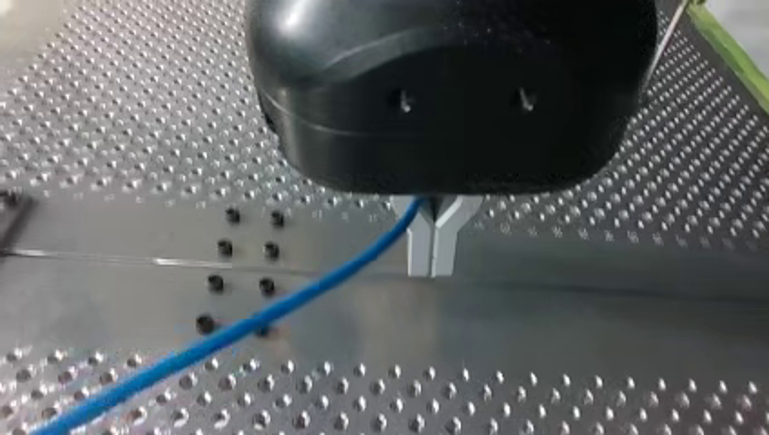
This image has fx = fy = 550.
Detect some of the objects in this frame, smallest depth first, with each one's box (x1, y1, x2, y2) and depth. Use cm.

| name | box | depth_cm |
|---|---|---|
| black screw | [196, 314, 216, 335] | 31.0 |
| black screw | [207, 274, 225, 294] | 33.1 |
| black screw | [259, 277, 276, 297] | 33.8 |
| black screw | [218, 239, 234, 257] | 35.2 |
| black screw | [263, 241, 279, 261] | 35.6 |
| black screw | [225, 207, 241, 225] | 37.4 |

